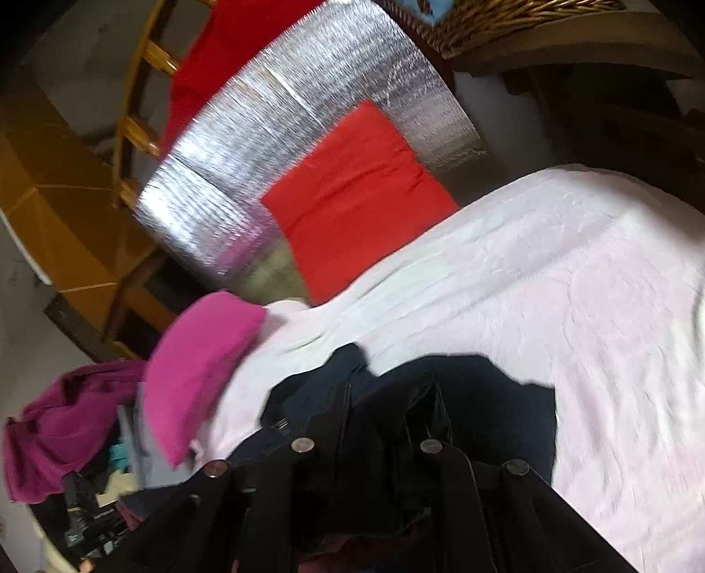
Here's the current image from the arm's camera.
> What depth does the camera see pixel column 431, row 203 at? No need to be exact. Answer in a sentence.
It's about 58 cm away.
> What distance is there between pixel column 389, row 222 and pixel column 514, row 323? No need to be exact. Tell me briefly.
approx 38 cm
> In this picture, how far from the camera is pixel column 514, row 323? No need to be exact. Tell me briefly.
Close to 27 cm.
